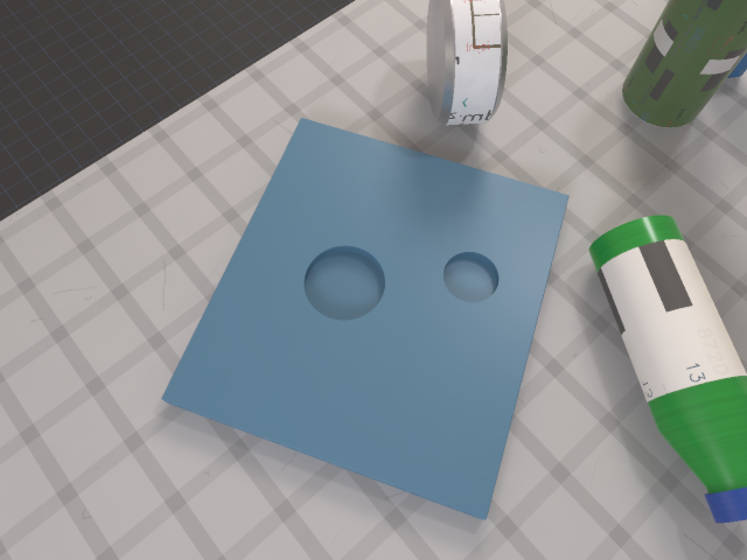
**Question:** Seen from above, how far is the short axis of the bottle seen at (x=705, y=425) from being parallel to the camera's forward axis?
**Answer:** approximately 79 deg

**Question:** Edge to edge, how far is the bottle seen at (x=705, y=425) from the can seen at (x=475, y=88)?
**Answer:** approximately 97 mm

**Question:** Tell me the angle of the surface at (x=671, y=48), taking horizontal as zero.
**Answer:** approximately 90 deg

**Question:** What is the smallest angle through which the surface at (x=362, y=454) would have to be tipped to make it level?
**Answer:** approximately 0 deg

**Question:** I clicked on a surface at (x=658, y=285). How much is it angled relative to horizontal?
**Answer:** approximately 23 deg

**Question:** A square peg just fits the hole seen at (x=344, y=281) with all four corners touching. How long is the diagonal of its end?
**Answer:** approximately 46 mm

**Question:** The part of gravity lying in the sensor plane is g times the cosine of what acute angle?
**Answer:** approximately 66 deg

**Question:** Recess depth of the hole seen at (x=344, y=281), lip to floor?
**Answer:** approximately 7 mm

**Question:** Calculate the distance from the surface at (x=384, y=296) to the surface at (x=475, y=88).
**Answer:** approximately 130 mm

